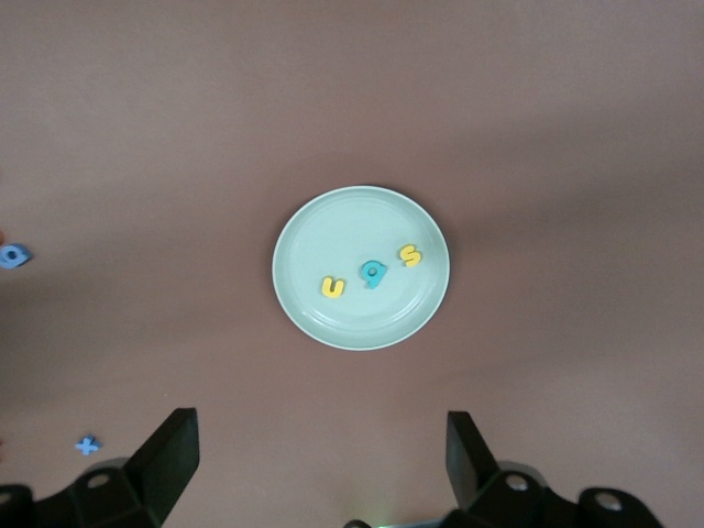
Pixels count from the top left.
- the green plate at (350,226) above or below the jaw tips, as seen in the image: above
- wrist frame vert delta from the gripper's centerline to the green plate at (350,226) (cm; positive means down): -6.7
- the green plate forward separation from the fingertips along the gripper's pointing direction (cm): 32.5
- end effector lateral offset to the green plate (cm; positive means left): -0.9
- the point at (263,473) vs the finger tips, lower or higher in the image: lower
